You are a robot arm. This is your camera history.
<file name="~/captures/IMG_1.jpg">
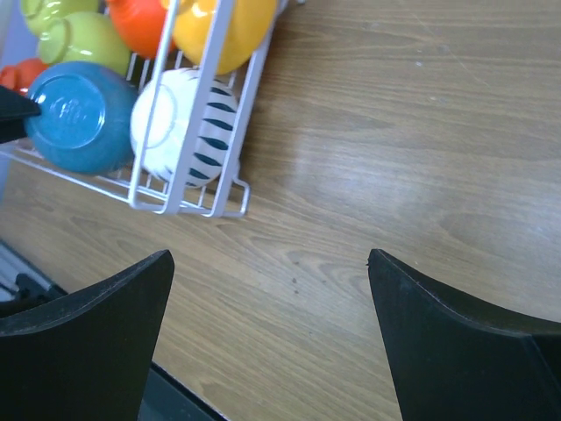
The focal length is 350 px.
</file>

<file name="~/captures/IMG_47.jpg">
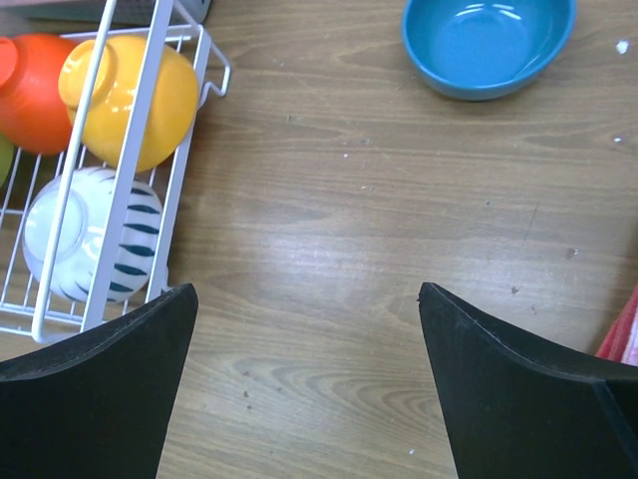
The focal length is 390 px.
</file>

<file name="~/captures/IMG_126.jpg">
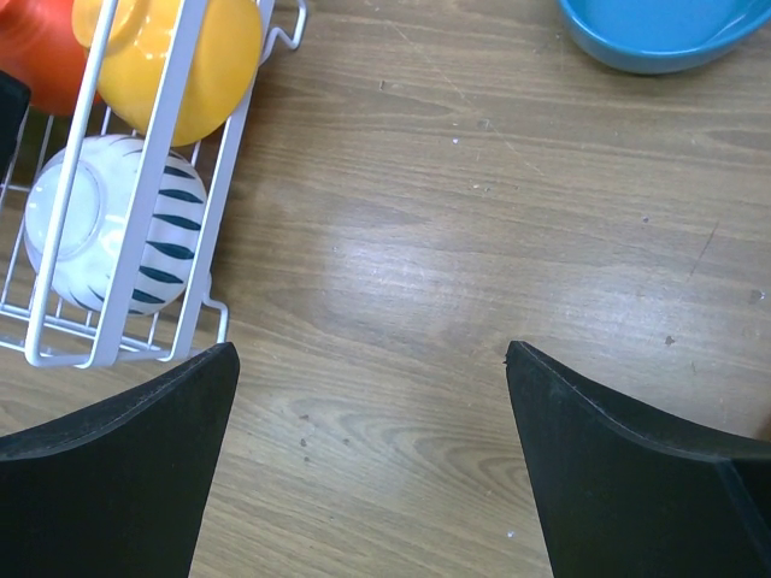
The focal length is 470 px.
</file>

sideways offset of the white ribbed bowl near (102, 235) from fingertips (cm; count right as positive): -14.4
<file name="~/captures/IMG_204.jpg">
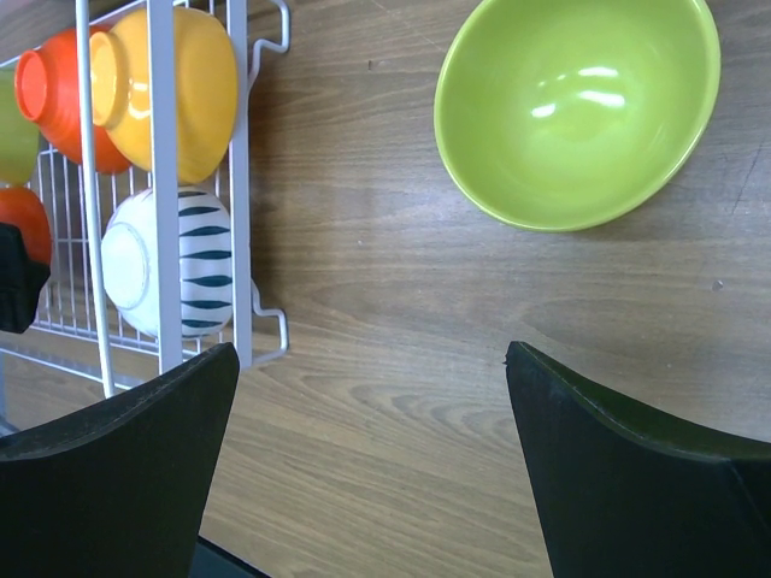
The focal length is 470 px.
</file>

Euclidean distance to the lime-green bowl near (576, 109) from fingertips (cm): 16.3
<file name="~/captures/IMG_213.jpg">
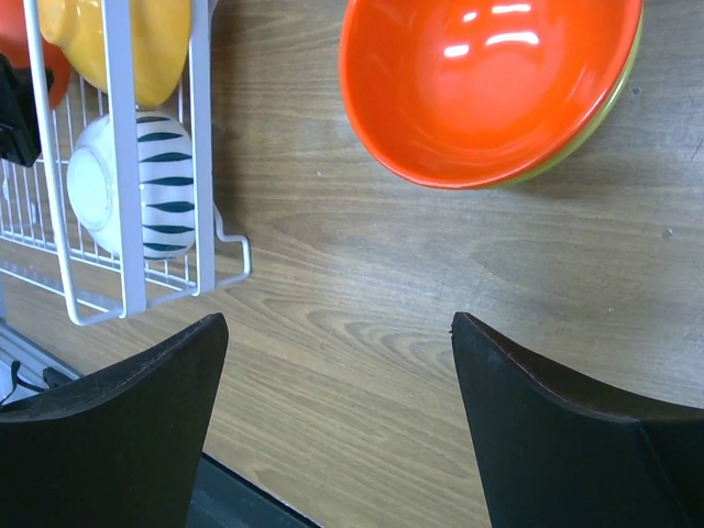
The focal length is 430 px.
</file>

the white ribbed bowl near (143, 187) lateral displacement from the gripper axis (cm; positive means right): -12.5
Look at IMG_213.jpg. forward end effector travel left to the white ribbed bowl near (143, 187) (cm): 13.1
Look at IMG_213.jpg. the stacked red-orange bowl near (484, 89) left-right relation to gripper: right
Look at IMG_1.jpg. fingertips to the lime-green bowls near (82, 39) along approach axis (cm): 30.3
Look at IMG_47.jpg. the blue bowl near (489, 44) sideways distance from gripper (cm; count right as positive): 14.3
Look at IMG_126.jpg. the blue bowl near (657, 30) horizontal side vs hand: right
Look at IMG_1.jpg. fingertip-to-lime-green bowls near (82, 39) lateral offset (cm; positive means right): -21.0
